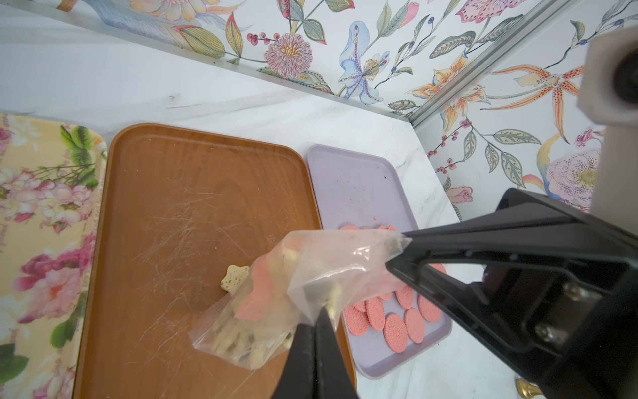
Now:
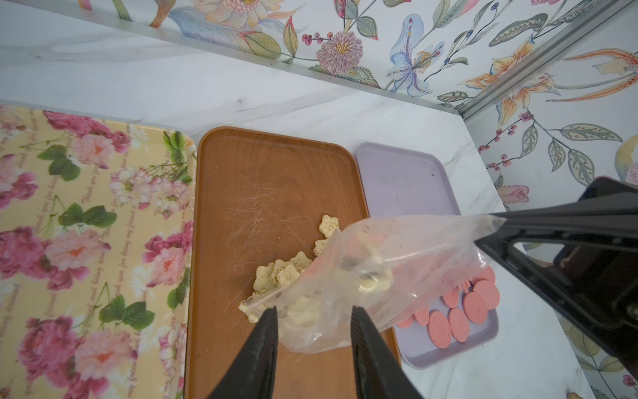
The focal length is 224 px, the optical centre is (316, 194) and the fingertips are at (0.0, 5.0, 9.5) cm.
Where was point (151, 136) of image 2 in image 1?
[43, 132]
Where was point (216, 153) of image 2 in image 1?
[137, 154]
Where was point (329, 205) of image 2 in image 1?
[277, 209]
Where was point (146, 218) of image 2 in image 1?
[26, 233]
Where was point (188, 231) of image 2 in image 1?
[89, 246]
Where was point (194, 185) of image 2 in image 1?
[101, 190]
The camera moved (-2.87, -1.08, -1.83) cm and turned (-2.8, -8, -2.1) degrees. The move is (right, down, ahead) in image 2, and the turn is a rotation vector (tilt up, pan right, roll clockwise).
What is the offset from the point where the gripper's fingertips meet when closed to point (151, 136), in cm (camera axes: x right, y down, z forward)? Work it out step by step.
Same point in image 1: (43, 132)
Lens distortion: small
Corrected for the turn = (43, 132) rotated by (2.8, 8, 2.1) degrees = (109, 121)
Shift in x = 109 - 151 = -42 px
Pixels from centre = 109 - 316 = -207 px
Depth = (focal length * move right - pixels from centre * move ahead) / shift = (224 * (-2.87) - (-207) * (-1.83)) / (-42) = (-642.88 - 378.81) / (-42) = -1021.69 / (-42) = 24.3 cm
Right of the camera ≈ -17.8 cm
Down from the camera ≈ -5.8 cm
Offset = (right, down, depth) - fingertips = (-17.8, -5.8, 24.3) - (0.0, 5.0, 9.5) = (-17.8, -10.8, 14.8) cm
Between the fingers? no
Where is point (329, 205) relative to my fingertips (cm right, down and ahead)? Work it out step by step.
Same point in image 1: (277, 209)
Lens distortion: small
Corrected for the turn = (277, 209) rotated by (2.8, 8, 2.1) degrees = (308, 197)
Shift in x = 308 - 329 = -21 px
Pixels from centre = 308 - 316 = -8 px
Depth = (focal length * move right - pixels from centre * move ahead) / shift = (224 * (-2.87) - (-8) * (-1.83)) / (-21) = (-642.88 - 14.64) / (-21) = -657.52 / (-21) = 31.3 cm
Right of the camera ≈ 1.9 cm
Down from the camera ≈ 1.4 cm
Offset = (right, down, depth) - fingertips = (1.9, 1.4, 31.3) - (0.0, 5.0, 9.5) = (1.9, -3.6, 21.8) cm
Between the fingers? no
